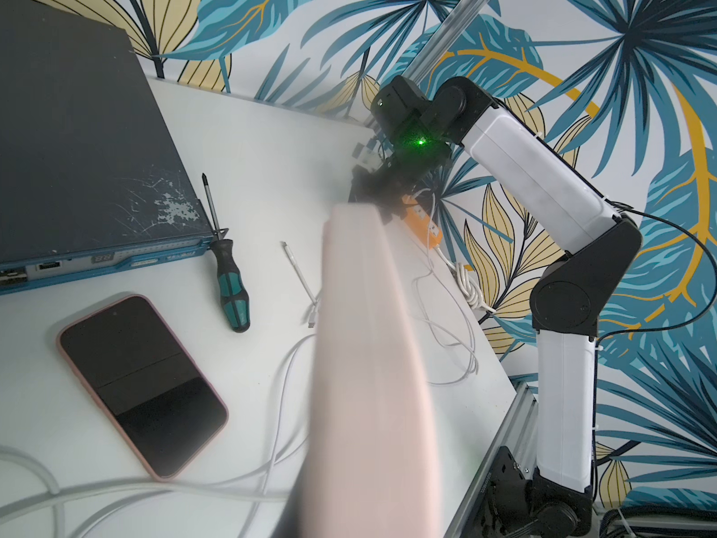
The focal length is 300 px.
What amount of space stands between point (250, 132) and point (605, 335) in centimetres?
76.5

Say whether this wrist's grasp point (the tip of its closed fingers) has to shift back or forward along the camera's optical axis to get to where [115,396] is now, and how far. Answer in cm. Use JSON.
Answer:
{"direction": "forward", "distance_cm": 14.9}

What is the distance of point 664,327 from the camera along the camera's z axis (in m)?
0.569

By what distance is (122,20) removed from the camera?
36.8cm

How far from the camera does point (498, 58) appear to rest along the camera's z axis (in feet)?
2.126

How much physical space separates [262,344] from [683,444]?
784mm

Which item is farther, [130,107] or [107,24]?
[107,24]

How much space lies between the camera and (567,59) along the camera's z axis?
1.901ft

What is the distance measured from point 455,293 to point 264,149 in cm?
50.2

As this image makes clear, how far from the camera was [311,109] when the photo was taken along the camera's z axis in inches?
26.92

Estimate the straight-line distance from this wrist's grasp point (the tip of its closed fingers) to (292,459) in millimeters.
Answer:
274

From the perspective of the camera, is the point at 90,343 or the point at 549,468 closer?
the point at 90,343

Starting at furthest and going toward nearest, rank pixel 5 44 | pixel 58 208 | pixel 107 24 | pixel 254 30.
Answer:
pixel 254 30
pixel 107 24
pixel 5 44
pixel 58 208

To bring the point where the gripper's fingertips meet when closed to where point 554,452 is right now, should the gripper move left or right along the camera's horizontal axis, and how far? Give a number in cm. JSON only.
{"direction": "right", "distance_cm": 22.5}

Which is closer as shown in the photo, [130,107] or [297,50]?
[130,107]

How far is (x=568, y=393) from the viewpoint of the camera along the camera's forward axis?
1.123 ft

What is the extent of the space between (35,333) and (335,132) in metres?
0.605

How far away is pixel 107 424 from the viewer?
0.239 metres

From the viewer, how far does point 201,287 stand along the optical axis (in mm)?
337

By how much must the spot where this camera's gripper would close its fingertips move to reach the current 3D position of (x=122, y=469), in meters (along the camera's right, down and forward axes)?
(-0.185, 0.100, 0.137)

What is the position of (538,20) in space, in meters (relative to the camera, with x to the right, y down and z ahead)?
(0.346, -0.448, 0.596)

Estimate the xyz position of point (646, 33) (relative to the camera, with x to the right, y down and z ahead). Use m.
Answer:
(0.469, -0.360, 0.512)

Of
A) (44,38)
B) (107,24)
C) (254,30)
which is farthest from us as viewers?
(254,30)

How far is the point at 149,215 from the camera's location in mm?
291

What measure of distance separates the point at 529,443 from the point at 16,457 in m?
0.761

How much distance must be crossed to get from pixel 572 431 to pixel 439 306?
0.324 meters

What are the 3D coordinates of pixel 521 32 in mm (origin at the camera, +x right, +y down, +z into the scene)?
(325, -444, 616)
